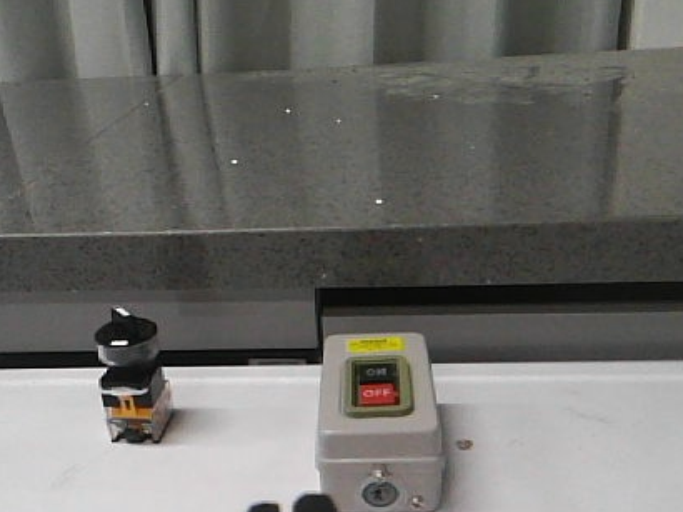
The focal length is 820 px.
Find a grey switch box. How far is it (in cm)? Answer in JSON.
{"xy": [382, 461], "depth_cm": 37.9}
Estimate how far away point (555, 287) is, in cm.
50.2
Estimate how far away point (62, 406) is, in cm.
51.2
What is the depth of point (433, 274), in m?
0.492
